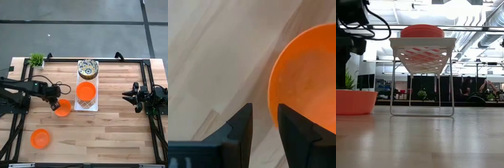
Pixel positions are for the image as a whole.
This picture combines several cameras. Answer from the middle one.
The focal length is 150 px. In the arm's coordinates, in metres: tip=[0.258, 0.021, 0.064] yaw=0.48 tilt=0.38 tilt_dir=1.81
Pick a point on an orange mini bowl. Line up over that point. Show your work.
Orange mini bowl: at (332, 84)
Going straight down, the gripper lands at: (257, 102)
Gap right in the picture ≈ 0.088 m
Gap up in the picture ≈ 0.021 m
Picture right, in the arm's axes = (cos(yaw), sin(yaw)) = (cos(0.48), sin(0.48)) = (0.887, 0.462)
Picture up, in the arm's axes = (-sin(yaw), cos(yaw)) = (-0.462, 0.887)
Move = gap right * picture right + gap up * picture up = 0.088 * (0.887, 0.462) + 0.021 * (-0.462, 0.887) = (0.068, 0.059) m
Goal = tip + move = (0.258, 0.021) + (0.068, 0.059) = (0.326, 0.080) m
Length of the move = sqrt(0.068^2 + 0.059^2) = 0.090 m
Lined up already (within 0.02 m)? 0.090 >= 0.02, so no
